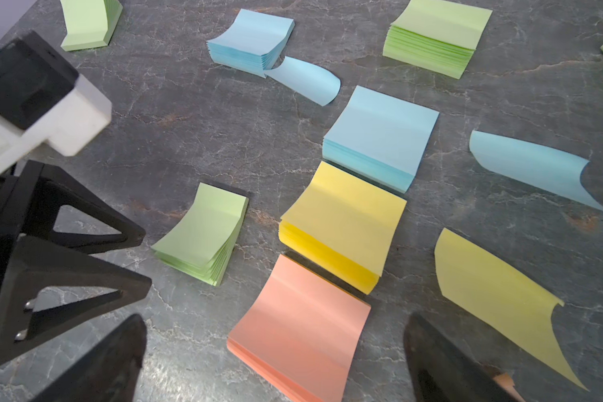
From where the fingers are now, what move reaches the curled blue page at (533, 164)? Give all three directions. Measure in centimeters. Travel 20.4 centimetres to the right, 0.3 centimetres up and 13.3 centimetres forward.
